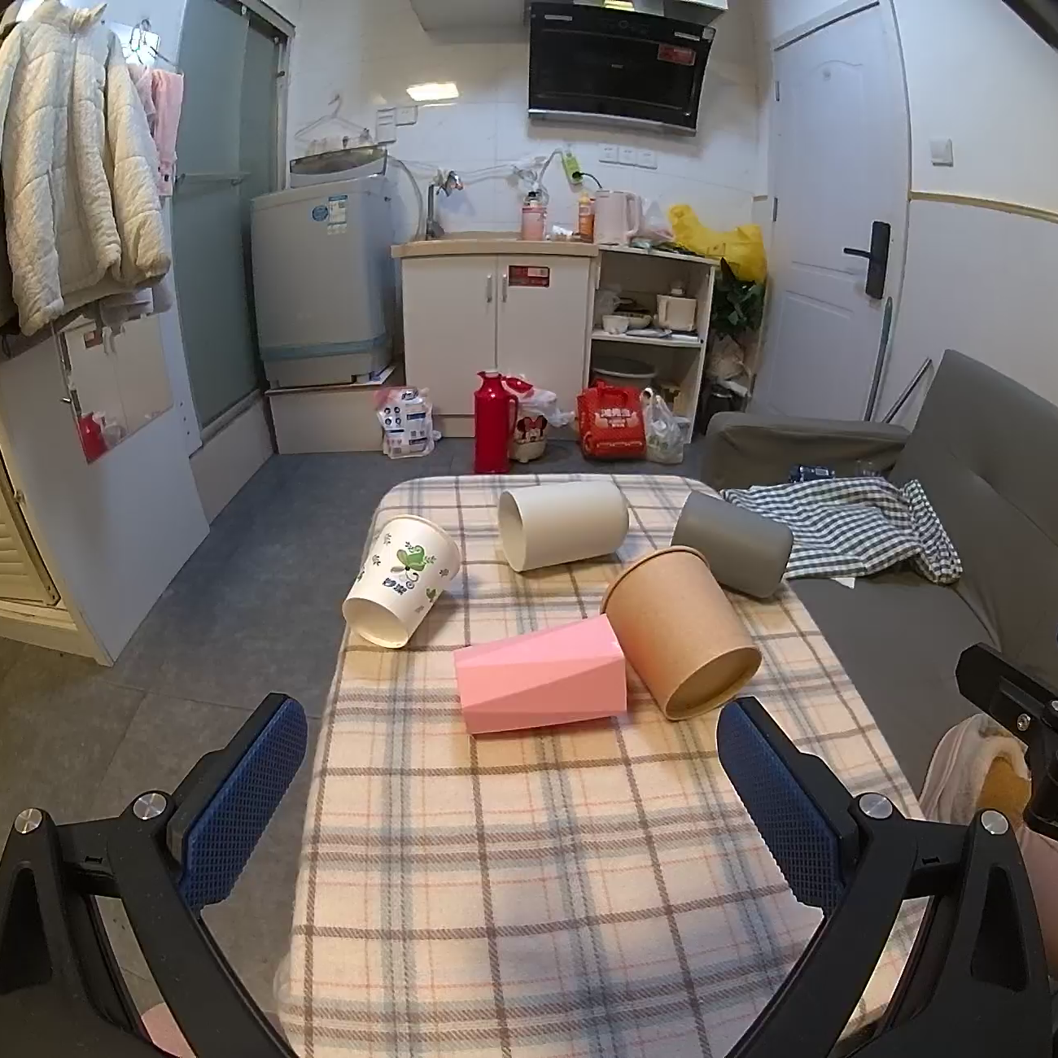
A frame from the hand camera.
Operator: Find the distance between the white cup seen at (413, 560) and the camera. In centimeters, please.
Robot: Its depth is about 35.9 centimeters.
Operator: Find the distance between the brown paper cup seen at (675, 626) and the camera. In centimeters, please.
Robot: Its depth is about 29.8 centimeters.
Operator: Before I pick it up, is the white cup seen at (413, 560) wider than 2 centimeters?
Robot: yes
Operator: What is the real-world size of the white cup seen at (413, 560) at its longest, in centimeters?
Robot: Best guess, 10.1 centimeters.
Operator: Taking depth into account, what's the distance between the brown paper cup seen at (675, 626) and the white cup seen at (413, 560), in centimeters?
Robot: Around 18.8 centimeters.
